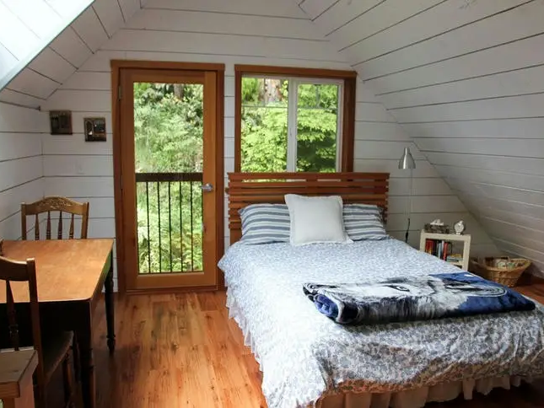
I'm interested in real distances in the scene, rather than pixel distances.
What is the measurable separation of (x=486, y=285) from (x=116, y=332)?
2.25m

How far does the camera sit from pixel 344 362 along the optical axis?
80.0 inches

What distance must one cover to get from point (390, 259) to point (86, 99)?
247 cm

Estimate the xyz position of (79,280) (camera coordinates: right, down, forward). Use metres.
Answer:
(-0.79, 0.31, 2.00)

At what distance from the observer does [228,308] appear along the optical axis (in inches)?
139

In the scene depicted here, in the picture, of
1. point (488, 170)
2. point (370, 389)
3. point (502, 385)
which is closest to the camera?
point (370, 389)

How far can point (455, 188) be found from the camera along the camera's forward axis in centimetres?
435

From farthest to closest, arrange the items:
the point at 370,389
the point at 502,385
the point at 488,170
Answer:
the point at 488,170
the point at 502,385
the point at 370,389

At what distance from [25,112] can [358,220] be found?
2.49 meters

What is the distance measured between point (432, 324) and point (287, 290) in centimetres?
72

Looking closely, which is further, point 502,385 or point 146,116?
point 146,116

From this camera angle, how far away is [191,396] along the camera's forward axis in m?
2.45

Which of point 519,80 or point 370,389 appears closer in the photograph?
point 370,389

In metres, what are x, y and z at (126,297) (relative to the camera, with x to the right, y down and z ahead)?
(-1.14, 0.74, 3.84)

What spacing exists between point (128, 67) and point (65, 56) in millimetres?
627

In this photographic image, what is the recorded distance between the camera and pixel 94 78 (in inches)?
142

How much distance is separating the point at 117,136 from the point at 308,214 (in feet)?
5.10

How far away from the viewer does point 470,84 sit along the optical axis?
2.98 metres

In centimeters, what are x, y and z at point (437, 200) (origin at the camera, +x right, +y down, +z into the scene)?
(150, -3, 443)

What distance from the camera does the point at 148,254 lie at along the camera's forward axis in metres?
3.96

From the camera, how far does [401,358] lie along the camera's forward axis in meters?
2.11

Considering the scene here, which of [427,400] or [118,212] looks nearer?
[427,400]

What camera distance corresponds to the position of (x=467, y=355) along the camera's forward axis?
219cm
